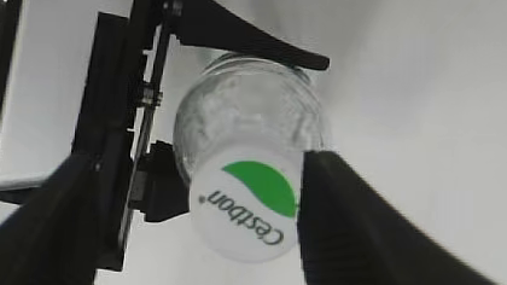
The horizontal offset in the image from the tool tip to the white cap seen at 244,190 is 0.012 metres right.
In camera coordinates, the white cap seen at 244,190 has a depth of 0.157 metres.
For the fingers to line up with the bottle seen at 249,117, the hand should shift 0.019 metres right.
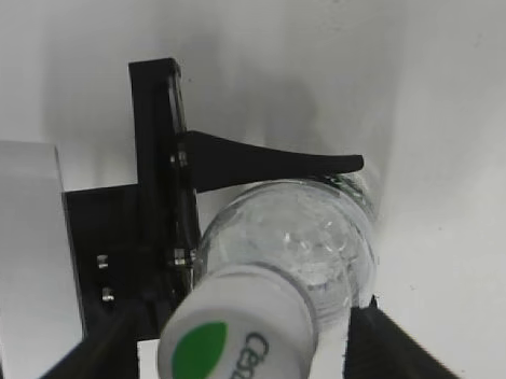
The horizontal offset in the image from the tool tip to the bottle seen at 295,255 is 0.016 metres right.
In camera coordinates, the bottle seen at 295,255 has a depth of 0.159 metres.
